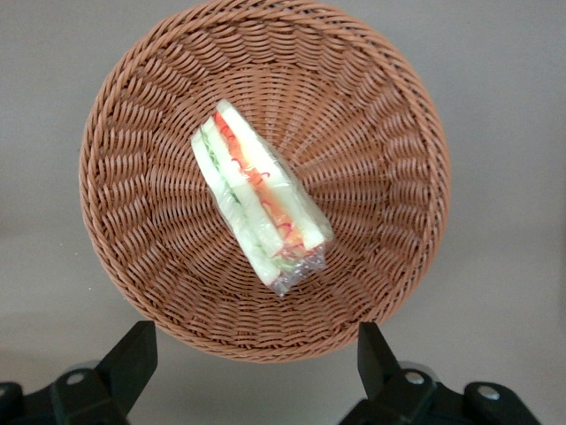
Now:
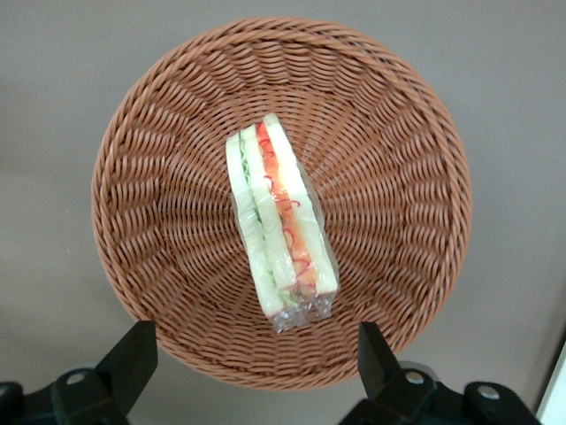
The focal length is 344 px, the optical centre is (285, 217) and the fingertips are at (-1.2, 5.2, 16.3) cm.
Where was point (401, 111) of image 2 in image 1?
[364, 72]
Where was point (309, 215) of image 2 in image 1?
[279, 181]
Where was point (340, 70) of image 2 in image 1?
[301, 41]
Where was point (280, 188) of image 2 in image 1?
[247, 165]
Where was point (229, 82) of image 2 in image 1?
[193, 74]
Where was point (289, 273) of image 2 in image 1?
[274, 239]
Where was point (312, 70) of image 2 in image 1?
[275, 46]
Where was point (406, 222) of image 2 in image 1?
[390, 181]
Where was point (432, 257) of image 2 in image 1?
[417, 210]
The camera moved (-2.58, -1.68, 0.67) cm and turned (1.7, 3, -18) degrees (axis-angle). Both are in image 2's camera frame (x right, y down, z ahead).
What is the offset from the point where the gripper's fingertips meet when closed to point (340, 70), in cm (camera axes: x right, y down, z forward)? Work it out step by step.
In image 1: (301, 41)
Lens distortion: small
Without the rotation = (301, 41) rotated by (-1.7, -3, 18) degrees = (334, 65)
Disparity in x = 334 − 340 = -6 px, too small to triangulate
Depth ≈ 25.7 cm
Right of the camera = (x − centre x) × depth ÷ focal length = (340 − 285) × 25.7 ÷ 344 = 4.1 cm
Down from the camera = (y − centre y) × depth ÷ focal length = (70 − 217) × 25.7 ÷ 344 = -11.0 cm
Offset = (right, down, depth) − fingertips = (4.1, -11.0, 25.7) − (-1.2, 5.2, 16.3) = (5.3, -16.2, 9.4) cm
Would the fingertips close on that exact spot? no
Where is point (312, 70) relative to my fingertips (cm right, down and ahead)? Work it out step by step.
In image 1: (275, 46)
Lens distortion: small
Without the rotation = (275, 46) rotated by (-1.7, -3, 18) degrees = (309, 61)
Disparity in y = 61 − 70 = -9 px, too small to triangulate
Depth ≈ 26.5 cm
Right of the camera = (x − centre x) × depth ÷ focal length = (312 − 285) × 26.5 ÷ 344 = 2.1 cm
Down from the camera = (y − centre y) × depth ÷ focal length = (70 − 217) × 26.5 ÷ 344 = -11.3 cm
Offset = (right, down, depth) − fingertips = (2.1, -11.3, 26.5) − (-1.2, 5.2, 16.3) = (3.3, -16.5, 10.2) cm
Would the fingertips close on that exact spot? no
